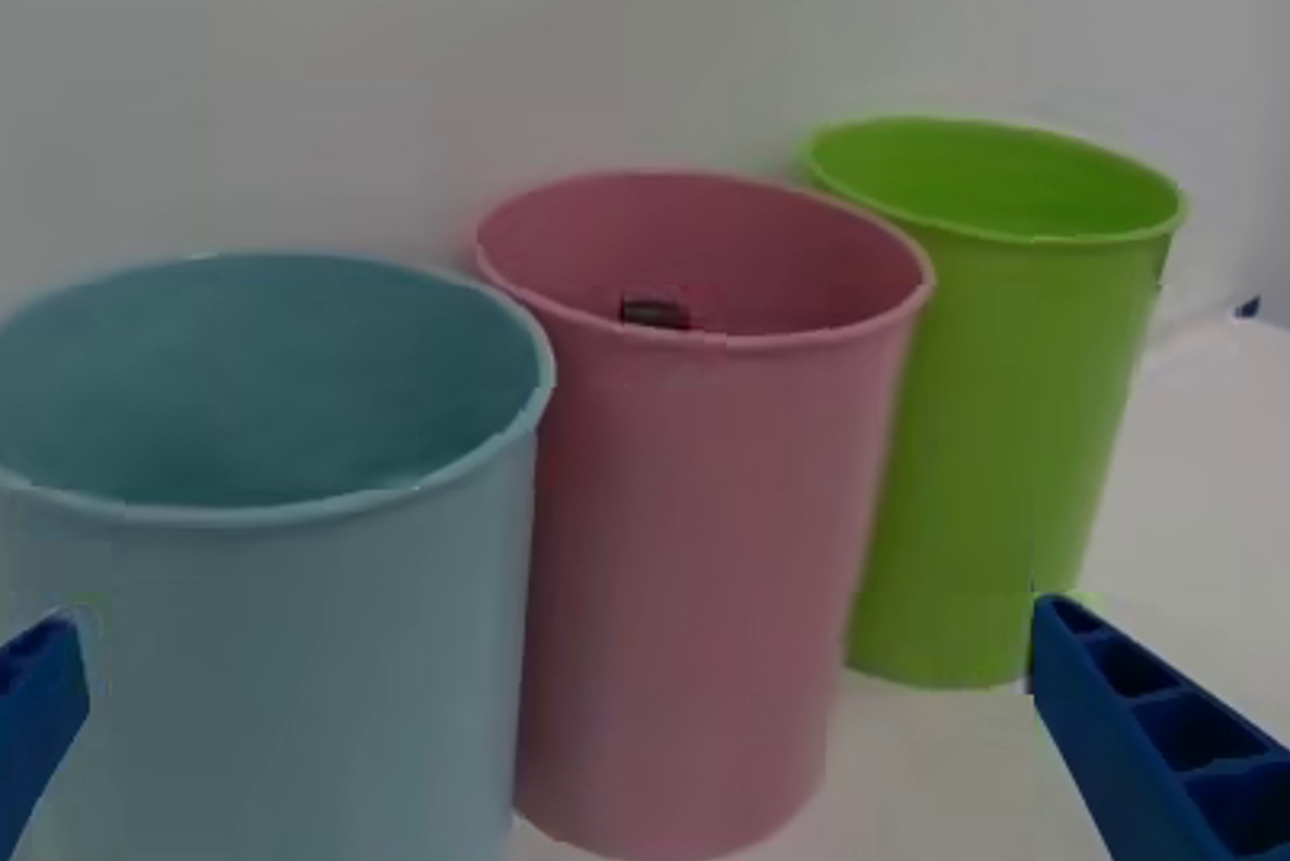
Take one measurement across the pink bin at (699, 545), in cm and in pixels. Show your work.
Real size ≈ 26.4 cm
Opposite edges: (704, 174), (704, 856)
Apparent size = 856 - 174 = 682 px
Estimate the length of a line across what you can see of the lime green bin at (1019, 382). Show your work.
Real size ≈ 26.2 cm
Opposite edges: (995, 126), (995, 683)
Apparent size = 683 - 126 = 557 px
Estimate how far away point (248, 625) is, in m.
0.293
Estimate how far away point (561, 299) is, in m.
0.509
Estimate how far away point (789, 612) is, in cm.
43.3
